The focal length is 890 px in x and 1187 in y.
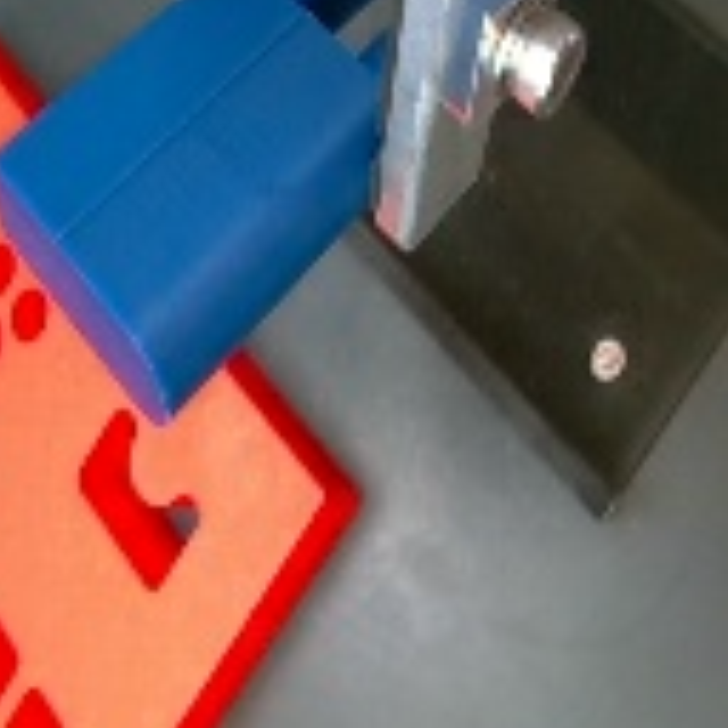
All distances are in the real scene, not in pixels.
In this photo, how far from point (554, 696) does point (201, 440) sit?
13.0cm

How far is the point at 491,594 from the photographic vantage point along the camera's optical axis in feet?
1.017

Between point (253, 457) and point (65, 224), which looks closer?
point (65, 224)

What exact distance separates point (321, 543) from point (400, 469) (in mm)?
36

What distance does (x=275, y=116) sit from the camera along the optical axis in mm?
138

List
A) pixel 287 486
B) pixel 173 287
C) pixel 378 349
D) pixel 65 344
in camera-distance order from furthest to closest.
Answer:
pixel 378 349
pixel 65 344
pixel 287 486
pixel 173 287

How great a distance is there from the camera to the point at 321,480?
0.285 meters

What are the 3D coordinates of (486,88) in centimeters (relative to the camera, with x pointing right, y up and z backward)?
(1.6, 2.7, -11.9)

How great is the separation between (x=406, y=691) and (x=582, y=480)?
0.105m

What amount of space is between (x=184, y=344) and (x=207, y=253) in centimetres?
1.1

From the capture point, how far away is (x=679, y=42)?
0.907 feet

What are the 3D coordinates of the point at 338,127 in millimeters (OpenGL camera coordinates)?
(-4, 28, -139)

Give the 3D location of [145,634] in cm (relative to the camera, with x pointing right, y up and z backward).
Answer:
(-7.0, -6.5, -28.5)

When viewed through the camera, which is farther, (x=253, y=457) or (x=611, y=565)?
(x=611, y=565)

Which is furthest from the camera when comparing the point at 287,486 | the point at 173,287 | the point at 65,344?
the point at 65,344

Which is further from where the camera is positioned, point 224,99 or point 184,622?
point 184,622

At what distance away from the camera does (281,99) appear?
0.458ft

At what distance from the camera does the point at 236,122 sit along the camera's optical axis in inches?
5.38

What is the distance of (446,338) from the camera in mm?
265

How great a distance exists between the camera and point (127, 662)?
0.937 ft

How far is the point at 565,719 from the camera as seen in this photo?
30.2cm

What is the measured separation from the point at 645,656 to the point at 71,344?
0.664ft

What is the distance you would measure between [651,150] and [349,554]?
0.474ft
